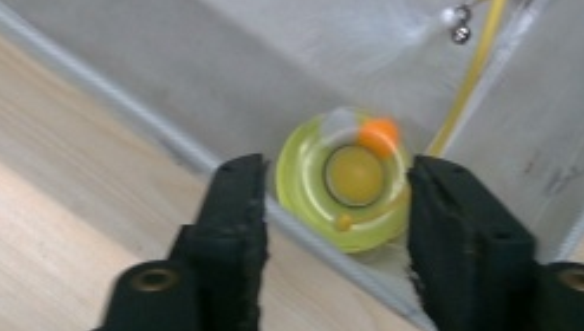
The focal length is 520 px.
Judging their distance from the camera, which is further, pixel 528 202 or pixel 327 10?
pixel 327 10

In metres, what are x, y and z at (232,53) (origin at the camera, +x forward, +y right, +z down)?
(0.357, -0.041, -0.078)

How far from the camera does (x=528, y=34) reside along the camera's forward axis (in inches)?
13.89

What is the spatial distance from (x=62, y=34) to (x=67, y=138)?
72 millimetres

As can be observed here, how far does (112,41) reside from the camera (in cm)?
35.4

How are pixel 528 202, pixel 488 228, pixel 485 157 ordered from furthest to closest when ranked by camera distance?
pixel 485 157 → pixel 528 202 → pixel 488 228

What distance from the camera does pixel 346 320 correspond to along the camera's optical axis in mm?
352

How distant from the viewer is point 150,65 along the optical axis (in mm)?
354

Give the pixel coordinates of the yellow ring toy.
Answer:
(344, 178)

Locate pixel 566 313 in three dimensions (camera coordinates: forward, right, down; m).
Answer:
(0.063, 0.034, 0.018)

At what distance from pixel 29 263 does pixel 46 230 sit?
0.082 feet

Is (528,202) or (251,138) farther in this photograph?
(251,138)

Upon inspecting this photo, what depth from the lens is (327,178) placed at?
0.287m

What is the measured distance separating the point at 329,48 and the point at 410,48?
57 millimetres

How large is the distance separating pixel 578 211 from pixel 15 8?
363mm

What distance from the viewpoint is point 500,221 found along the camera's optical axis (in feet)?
0.260

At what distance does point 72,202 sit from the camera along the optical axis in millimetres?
353

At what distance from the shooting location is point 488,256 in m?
0.074
